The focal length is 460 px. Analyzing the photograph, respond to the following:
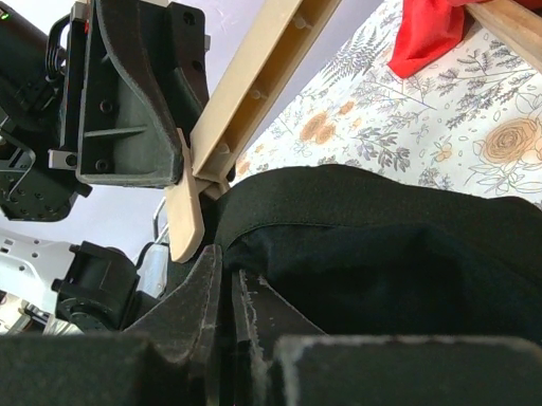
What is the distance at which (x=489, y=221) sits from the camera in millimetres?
144

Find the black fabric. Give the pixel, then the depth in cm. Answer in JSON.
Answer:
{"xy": [434, 269], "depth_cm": 13.3}

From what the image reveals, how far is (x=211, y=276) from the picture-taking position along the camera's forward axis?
0.363ft

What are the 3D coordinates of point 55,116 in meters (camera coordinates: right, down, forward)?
(-0.151, -0.060, 0.308)

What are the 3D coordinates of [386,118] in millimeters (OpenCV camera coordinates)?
(115, -84, 470)

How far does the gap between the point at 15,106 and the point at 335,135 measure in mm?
341

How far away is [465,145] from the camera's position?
14.39 inches

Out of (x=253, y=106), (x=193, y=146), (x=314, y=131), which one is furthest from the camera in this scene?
(x=314, y=131)

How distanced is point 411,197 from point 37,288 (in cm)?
41.5

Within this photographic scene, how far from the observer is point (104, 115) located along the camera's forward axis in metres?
0.223

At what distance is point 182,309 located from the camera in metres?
0.090

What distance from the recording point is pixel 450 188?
35.2 cm

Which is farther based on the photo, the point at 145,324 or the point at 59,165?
the point at 59,165

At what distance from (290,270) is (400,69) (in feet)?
1.334

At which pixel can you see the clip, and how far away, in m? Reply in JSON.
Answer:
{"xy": [185, 216], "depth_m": 0.166}

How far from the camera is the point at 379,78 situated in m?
0.524

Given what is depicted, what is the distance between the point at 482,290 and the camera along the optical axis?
0.134 m

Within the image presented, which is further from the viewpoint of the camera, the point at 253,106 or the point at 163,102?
the point at 163,102

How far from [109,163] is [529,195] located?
254mm
